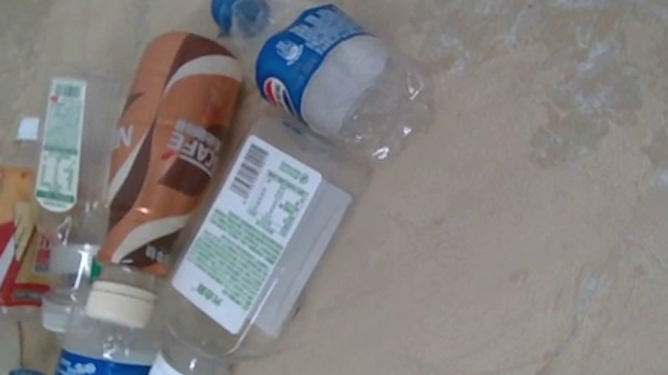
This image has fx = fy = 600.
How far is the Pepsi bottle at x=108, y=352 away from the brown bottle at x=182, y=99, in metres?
About 0.143 m

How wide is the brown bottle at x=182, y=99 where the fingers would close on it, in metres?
About 0.054 m

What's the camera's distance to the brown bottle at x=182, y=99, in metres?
About 0.324 m

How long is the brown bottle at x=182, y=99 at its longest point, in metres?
About 0.134 m

